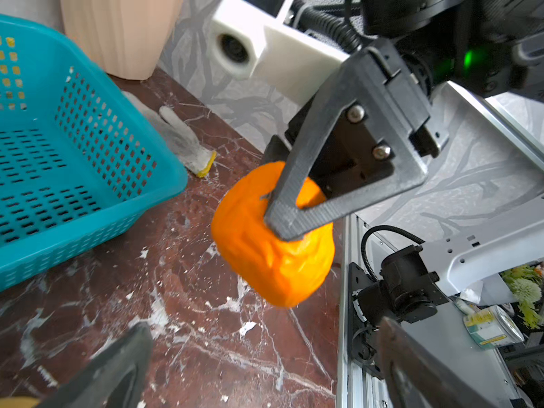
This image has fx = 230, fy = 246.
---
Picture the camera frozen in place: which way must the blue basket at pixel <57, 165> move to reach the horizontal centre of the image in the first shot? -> right
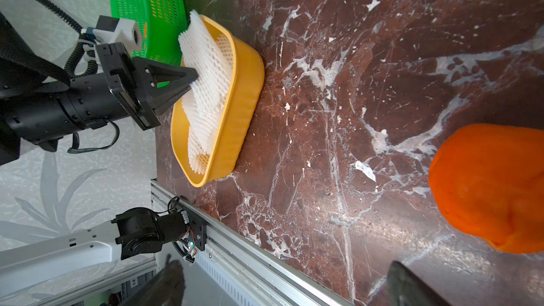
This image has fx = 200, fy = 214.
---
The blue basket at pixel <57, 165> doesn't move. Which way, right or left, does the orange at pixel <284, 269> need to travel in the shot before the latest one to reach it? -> left
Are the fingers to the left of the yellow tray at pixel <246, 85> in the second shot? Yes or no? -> No.
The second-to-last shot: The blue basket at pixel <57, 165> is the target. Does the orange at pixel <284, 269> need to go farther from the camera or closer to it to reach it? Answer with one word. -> farther
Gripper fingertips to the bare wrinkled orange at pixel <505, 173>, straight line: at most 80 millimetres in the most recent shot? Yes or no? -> No.
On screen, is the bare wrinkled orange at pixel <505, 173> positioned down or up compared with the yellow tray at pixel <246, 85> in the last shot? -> down
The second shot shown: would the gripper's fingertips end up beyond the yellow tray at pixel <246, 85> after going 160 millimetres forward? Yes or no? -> No.
